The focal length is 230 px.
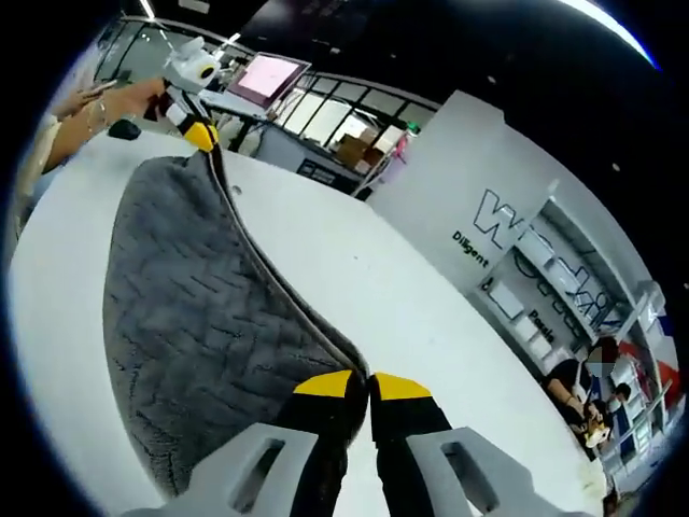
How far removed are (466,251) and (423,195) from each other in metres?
0.82

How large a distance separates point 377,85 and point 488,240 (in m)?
3.44

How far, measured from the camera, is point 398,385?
93mm

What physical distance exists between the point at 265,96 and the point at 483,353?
3.434 ft

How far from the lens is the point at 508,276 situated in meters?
2.10

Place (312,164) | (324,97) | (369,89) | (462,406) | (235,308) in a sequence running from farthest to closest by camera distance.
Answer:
(324,97)
(369,89)
(312,164)
(462,406)
(235,308)

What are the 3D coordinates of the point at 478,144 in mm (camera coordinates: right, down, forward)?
(1423, -1470, 2125)

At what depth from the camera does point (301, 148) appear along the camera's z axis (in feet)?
6.42

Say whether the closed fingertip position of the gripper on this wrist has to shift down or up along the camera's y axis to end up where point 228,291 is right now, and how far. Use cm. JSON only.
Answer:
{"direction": "up", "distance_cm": 3.7}

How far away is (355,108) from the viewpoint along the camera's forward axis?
3579 millimetres

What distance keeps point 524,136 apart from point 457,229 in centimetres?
155.1

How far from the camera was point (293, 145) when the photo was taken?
200.8 centimetres

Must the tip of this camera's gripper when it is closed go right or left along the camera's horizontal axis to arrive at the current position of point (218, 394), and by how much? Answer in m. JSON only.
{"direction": "left", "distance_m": 0.097}

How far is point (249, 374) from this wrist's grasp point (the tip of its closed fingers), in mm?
84

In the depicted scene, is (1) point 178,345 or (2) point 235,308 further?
(2) point 235,308

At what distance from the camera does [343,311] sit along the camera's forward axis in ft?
0.99

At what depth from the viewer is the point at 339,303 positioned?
1.028ft

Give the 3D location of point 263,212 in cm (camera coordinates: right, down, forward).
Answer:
(-17.1, -10.2, 37.7)

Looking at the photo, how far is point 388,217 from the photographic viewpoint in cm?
270.3

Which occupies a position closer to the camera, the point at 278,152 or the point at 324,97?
the point at 278,152

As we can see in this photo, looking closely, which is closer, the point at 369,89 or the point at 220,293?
the point at 220,293

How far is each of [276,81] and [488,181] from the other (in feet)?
7.97

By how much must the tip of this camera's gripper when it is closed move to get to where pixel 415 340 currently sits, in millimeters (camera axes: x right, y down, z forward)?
(84, 64, 231)

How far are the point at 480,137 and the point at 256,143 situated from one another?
264.9cm

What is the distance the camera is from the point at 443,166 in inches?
92.97

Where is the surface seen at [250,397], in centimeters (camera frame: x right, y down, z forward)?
(-6.6, 7.9, 11.3)

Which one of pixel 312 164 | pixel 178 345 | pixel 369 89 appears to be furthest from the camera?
pixel 369 89
